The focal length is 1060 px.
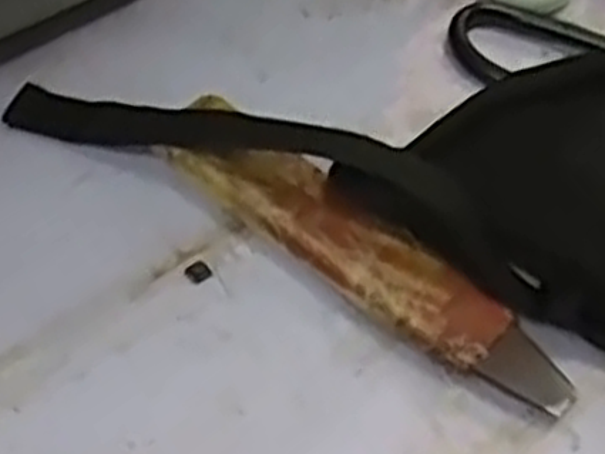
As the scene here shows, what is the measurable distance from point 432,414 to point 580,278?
0.241 ft

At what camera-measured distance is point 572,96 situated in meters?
0.385

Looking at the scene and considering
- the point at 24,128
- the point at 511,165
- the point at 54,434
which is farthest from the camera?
the point at 24,128

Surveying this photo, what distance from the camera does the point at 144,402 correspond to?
36.5 centimetres

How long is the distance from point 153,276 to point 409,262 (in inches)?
3.77

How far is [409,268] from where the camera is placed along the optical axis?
387 mm

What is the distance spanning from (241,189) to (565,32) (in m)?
0.181

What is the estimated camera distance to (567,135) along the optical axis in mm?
384

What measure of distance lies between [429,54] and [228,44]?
0.301 feet

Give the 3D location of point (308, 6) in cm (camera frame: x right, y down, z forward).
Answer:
(0.3, -10.4, 49.9)

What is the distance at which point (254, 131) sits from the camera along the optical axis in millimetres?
416

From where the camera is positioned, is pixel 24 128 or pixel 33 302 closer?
pixel 33 302

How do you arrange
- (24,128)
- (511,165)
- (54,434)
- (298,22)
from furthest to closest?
(298,22) > (24,128) > (511,165) > (54,434)

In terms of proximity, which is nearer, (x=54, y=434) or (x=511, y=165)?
(x=54, y=434)

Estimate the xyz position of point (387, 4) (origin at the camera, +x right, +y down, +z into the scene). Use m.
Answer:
(0.041, -0.106, 0.505)

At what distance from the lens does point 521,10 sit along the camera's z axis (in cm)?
48.7

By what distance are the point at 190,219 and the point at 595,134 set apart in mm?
155

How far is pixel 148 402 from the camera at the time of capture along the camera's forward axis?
365 millimetres

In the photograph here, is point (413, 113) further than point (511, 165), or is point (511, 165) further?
point (413, 113)

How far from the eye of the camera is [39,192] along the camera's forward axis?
1.369 feet

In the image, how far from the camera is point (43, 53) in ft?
1.540

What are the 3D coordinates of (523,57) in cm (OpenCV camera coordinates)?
(10.2, -7.8, 49.2)
